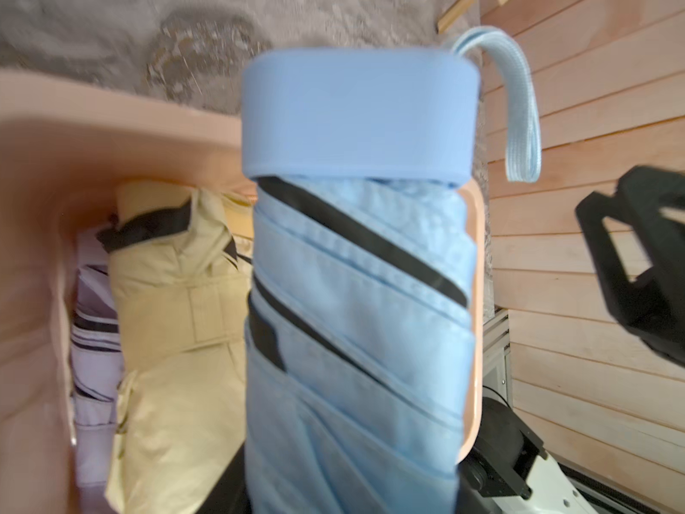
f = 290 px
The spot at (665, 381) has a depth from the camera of 0.45m.
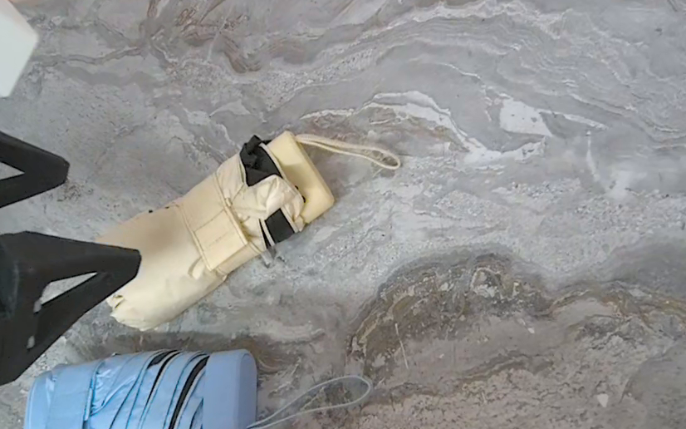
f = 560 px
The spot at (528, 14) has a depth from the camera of 0.39m.
